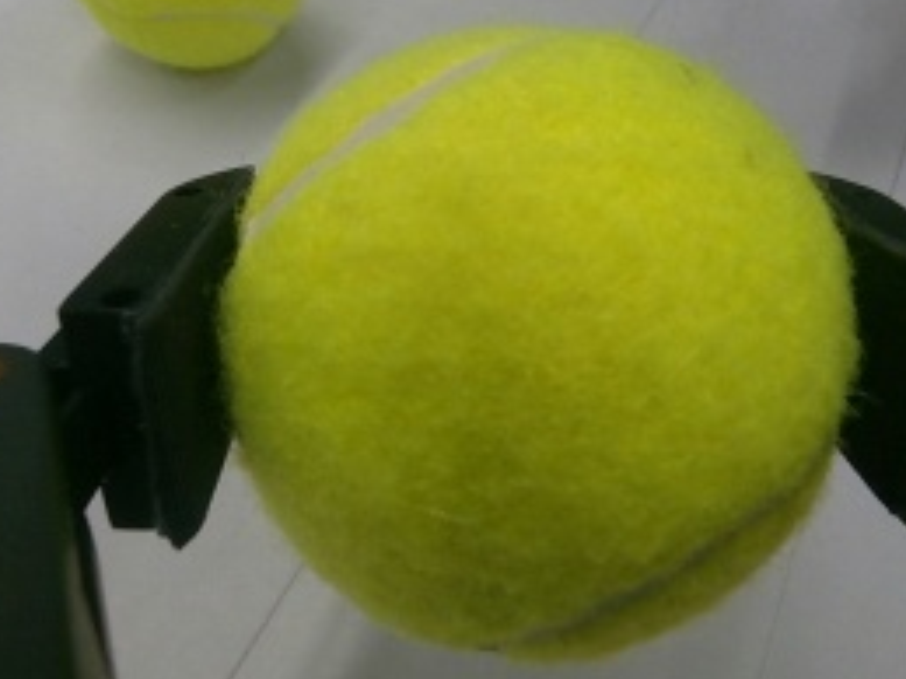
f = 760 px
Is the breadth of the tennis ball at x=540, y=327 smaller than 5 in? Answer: Yes.
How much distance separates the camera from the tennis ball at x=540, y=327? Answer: I'd say 7.1 cm.
